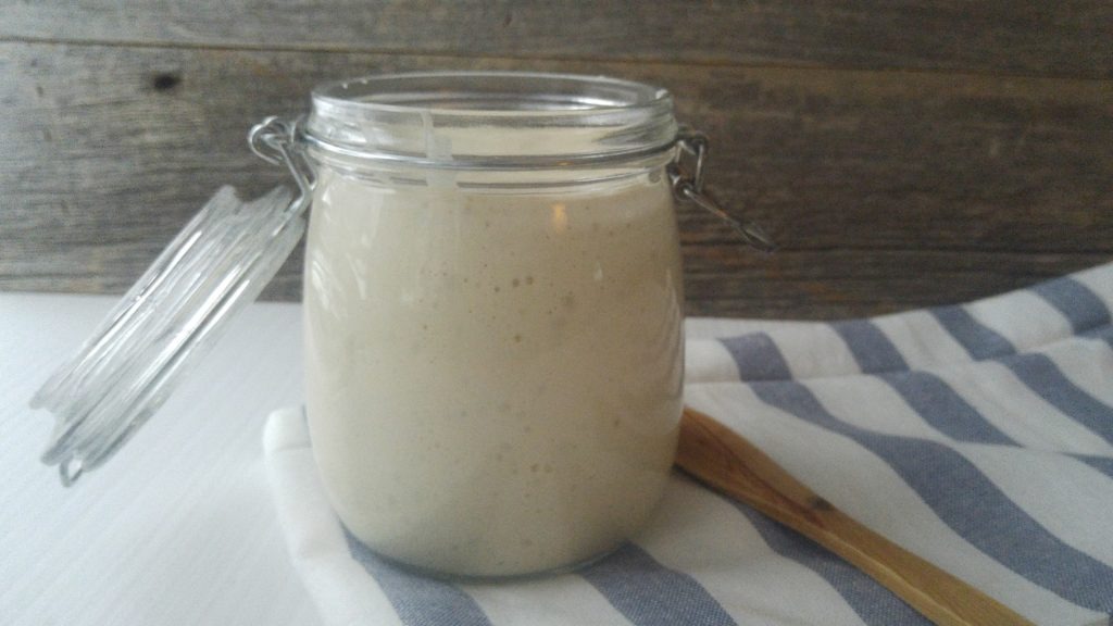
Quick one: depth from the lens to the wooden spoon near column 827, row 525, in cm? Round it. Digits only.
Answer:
38
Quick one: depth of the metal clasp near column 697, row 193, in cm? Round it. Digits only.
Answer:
38
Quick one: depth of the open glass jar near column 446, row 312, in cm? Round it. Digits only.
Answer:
33
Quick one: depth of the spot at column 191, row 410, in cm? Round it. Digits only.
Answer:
48
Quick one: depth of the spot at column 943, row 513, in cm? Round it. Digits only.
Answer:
40
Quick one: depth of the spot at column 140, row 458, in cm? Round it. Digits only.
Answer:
44
